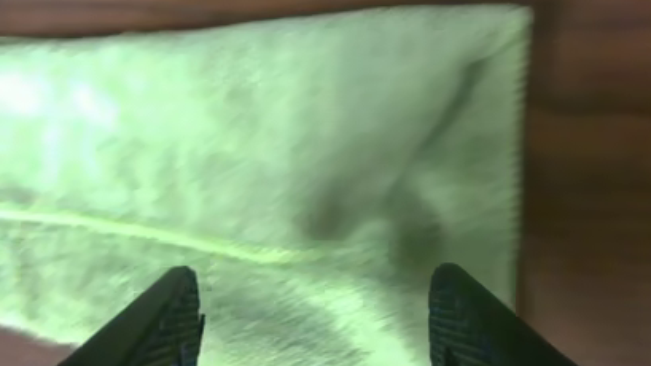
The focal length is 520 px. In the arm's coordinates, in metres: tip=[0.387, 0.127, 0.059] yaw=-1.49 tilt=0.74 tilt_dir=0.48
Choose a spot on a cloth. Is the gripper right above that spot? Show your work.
Cloth: pixel (201, 151)
Where the gripper would land: (369, 287)
Gap right in the image ≈ -0.055 m
Gap up in the image ≈ 0.041 m
Image right, in the arm's axes = (cos(yaw), sin(yaw)) = (cos(-1.49), sin(-1.49)) = (0.081, -0.997)
Image up, in the arm's axes = (-sin(yaw), cos(yaw)) = (0.997, 0.081)
Move = gap right · image right + gap up · image up = -0.055 · (0.081, -0.997) + 0.041 · (0.997, 0.081) = (0.036, 0.058) m
New position = tip + move = (0.387, 0.127) + (0.036, 0.058) = (0.423, 0.185) m
Length of the move = √(0.036² + 0.058²) = 0.068 m
Lined up (within 0.02 m)? 0.068 ≥ 0.02, so no
